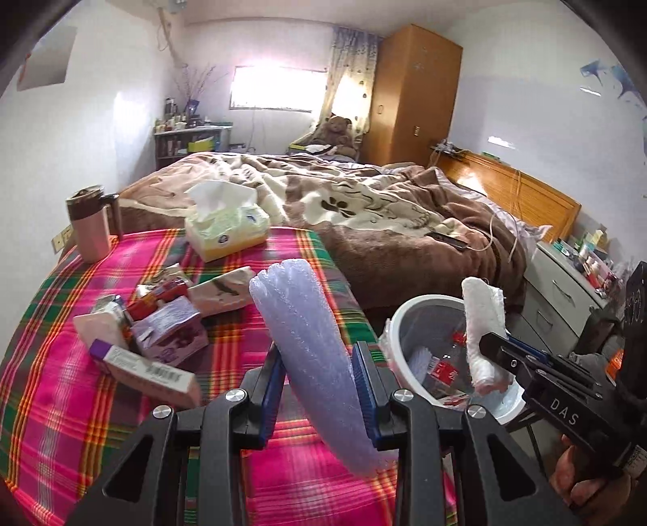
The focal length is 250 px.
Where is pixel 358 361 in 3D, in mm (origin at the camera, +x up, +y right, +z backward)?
(-32, 16, -101)

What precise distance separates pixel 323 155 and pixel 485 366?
235.6 centimetres

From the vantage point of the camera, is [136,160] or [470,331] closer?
[470,331]

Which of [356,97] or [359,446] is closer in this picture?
[359,446]

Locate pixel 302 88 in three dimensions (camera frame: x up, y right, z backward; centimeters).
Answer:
(204.0, -19.3, -199.9)

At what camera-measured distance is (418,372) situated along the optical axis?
0.366 metres

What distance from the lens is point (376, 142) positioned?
207.1cm

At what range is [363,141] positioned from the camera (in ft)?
7.728

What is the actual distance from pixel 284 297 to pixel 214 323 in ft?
0.679

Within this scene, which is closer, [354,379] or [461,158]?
[354,379]

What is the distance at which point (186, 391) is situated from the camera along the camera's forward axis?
0.554ft

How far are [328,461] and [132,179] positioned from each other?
2.259 meters

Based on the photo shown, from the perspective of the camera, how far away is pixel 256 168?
1163 millimetres

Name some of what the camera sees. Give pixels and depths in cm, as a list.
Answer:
- ribbed lilac foam sleeve (299, 324): 10.4 cm

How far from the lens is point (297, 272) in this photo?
0.115m

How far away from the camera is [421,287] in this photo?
2.228ft

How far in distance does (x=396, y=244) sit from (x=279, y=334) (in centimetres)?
63.7

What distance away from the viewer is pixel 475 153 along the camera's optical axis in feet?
4.509
